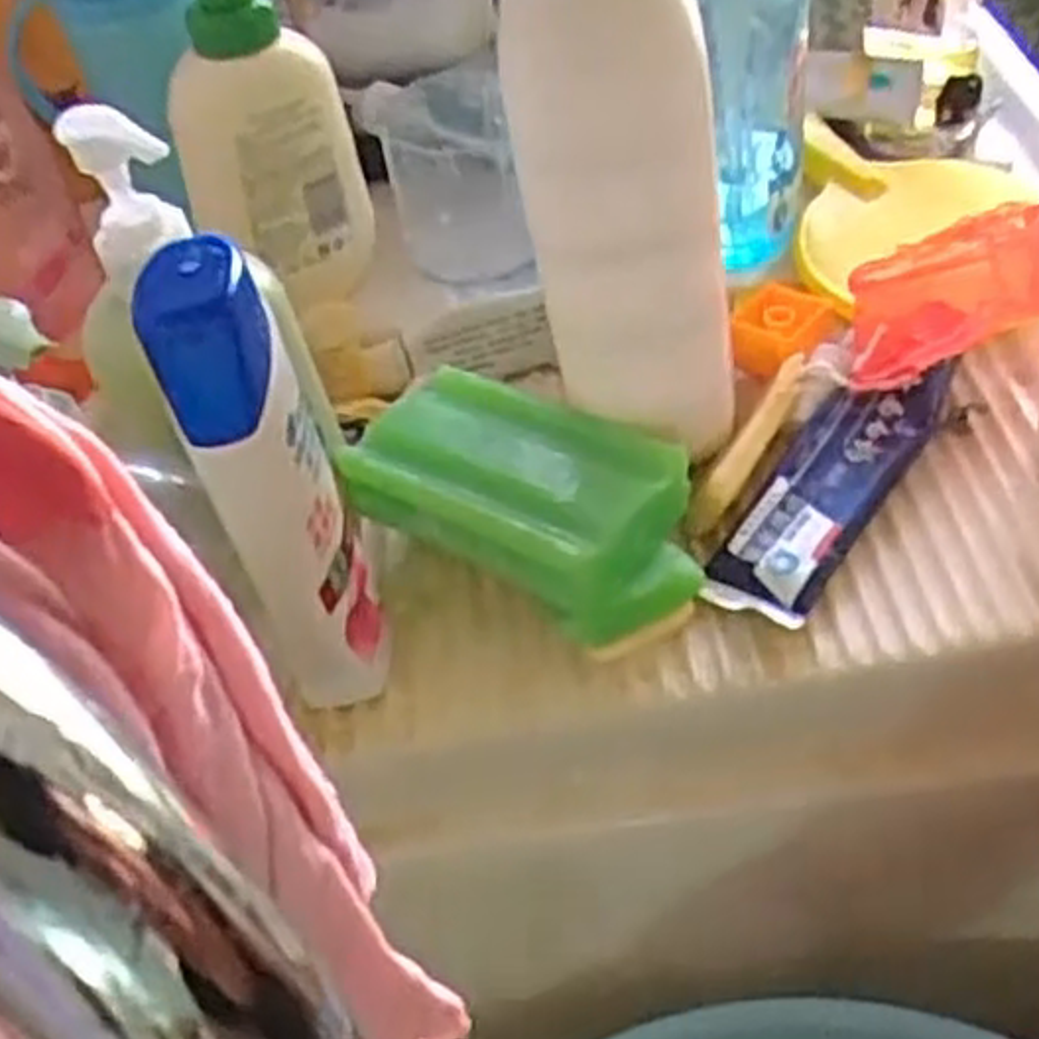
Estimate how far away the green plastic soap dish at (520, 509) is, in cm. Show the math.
Edges: (386, 406), (700, 591)
Actual span ≈ 13.3 cm
Span in pixels = √((700 - 386)² + (591 - 406)²) = 364 px
Focal length ≈ 1310 px
Depth = focal length · actual span / span in pixels = 1310 · 13.3 / 364 = 47.9 cm
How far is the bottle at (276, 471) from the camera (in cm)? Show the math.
Edges: (172, 239), (371, 700)
Actual span ≈ 15.9 cm
Span in pixels = √((371 - 172)² + (700 - 239)²) = 502 px
Depth = focal length · actual span / span in pixels = 1310 · 15.9 / 502 = 41.5 cm
